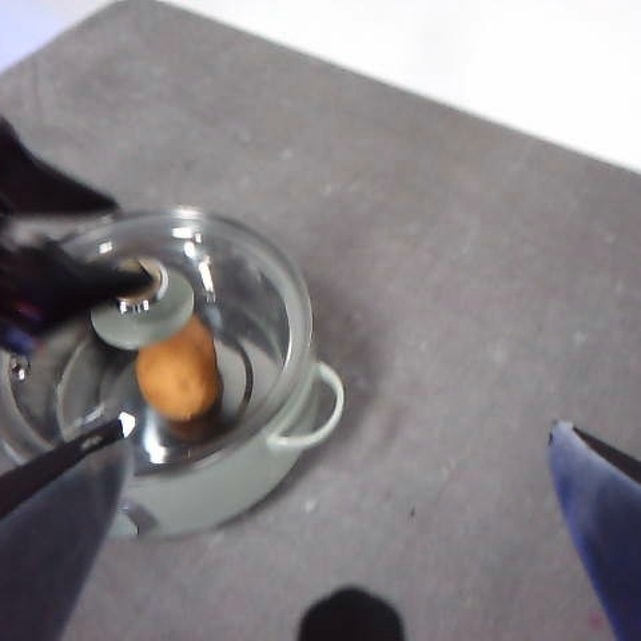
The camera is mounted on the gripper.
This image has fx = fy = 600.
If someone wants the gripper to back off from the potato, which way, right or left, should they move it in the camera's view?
right

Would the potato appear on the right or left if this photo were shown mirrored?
right

